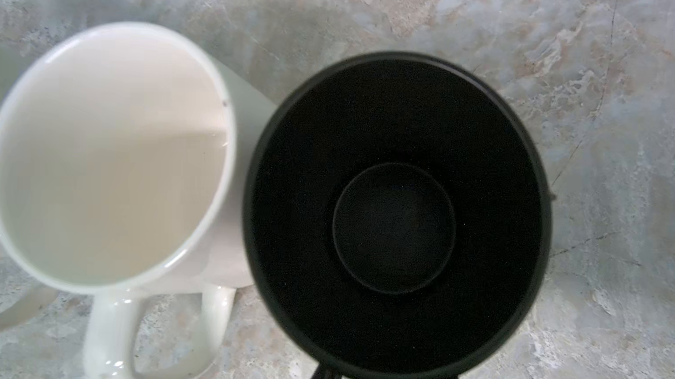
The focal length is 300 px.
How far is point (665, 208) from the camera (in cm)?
16.7
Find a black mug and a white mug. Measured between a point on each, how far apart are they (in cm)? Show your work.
Black mug: at (397, 210), depth ≈ 13.4 cm
White mug: at (129, 126), depth ≈ 12.5 cm
Difference in the image plane ≈ 11.8 cm
Depth difference = 13.4 - 12.5 = 0.9 cm
Total distance = √(difference in the image plane² + depth difference²) = √(11.8² + 0.9²) = 11.8 cm
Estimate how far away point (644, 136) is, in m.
0.173
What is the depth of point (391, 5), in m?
0.190
